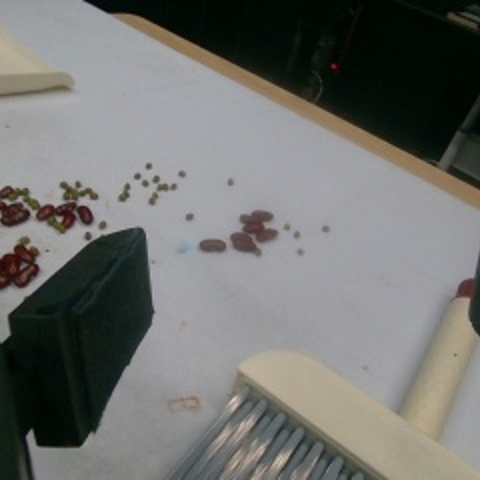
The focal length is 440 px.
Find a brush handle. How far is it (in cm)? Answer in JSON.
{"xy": [427, 405], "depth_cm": 22.6}
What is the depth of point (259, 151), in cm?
40.5
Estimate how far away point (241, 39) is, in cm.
169.1
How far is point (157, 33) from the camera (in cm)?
64.0
